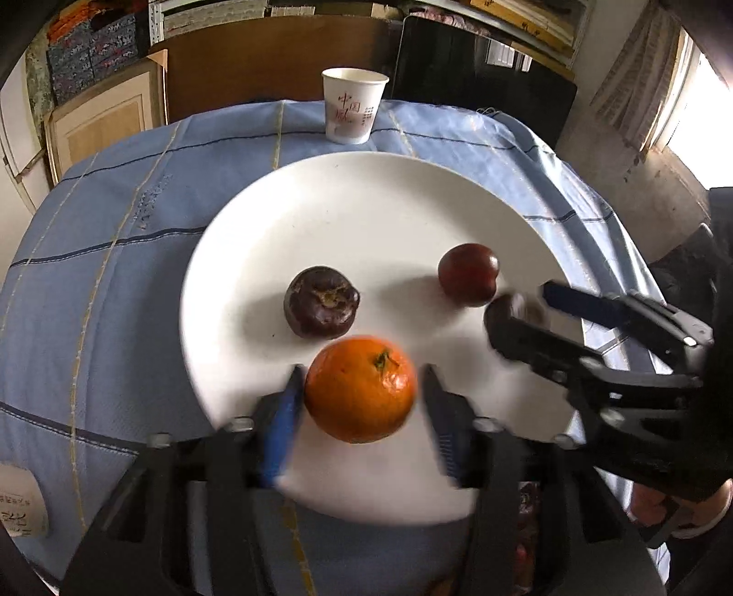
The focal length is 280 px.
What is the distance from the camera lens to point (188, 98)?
684mm

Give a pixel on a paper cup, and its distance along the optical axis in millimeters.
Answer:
(352, 105), 243 millimeters

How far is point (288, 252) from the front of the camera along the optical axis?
18.2 cm

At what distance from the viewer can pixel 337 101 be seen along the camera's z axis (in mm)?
241

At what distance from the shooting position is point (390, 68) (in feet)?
2.634

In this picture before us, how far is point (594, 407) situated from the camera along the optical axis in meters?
0.066

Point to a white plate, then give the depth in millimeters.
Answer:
[367, 192], 217 millimeters

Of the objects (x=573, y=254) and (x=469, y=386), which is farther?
(x=573, y=254)

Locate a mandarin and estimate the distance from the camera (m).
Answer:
(360,389), 0.092 m

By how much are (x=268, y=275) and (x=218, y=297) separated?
38 millimetres

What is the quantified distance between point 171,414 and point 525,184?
44.0 cm

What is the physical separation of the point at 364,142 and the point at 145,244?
257mm

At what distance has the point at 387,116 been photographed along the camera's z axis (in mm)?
333

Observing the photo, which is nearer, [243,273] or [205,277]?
[205,277]

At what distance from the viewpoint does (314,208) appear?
20.0 centimetres

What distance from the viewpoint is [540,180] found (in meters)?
0.313

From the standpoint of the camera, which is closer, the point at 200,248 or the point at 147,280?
the point at 200,248

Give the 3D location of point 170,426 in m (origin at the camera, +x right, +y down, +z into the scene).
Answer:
(-0.108, 0.070, 0.120)

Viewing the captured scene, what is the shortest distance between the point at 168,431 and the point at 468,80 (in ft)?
4.280

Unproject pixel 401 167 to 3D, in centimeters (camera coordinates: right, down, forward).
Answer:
(3.3, -11.5, 21.9)

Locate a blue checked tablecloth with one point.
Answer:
(115,275)
